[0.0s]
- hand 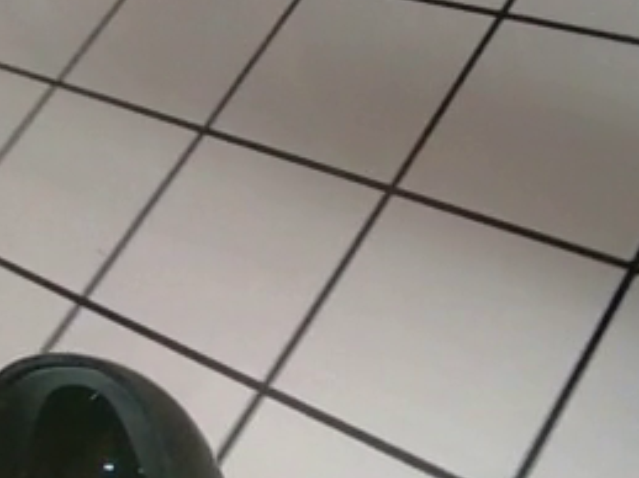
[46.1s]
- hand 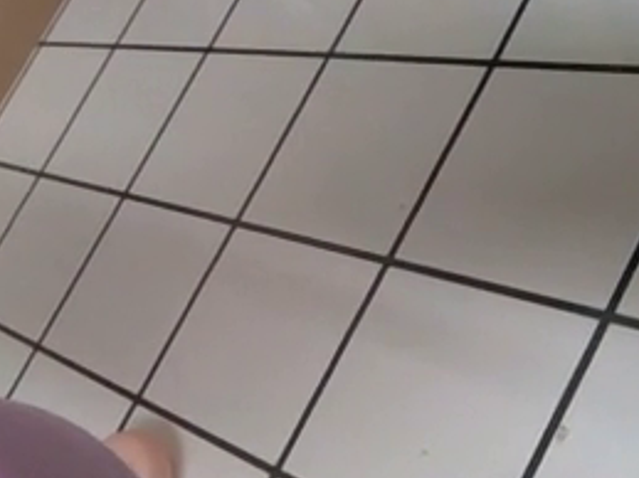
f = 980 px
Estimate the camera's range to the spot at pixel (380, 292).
around 41.2 cm
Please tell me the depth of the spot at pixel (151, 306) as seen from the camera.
around 49.2 cm
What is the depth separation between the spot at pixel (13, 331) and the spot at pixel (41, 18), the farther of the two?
around 19.3 cm
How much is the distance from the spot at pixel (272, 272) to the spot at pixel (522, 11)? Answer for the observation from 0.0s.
around 16.2 cm
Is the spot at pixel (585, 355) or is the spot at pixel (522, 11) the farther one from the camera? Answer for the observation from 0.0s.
the spot at pixel (522, 11)
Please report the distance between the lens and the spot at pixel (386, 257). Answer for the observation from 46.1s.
around 42.1 cm
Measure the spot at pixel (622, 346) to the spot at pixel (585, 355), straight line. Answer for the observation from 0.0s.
around 1.3 cm
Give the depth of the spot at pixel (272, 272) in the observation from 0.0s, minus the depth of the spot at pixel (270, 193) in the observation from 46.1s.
-8.1 cm
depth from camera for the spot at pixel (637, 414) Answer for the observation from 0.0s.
around 33.5 cm
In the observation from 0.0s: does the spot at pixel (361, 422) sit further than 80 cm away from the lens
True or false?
false
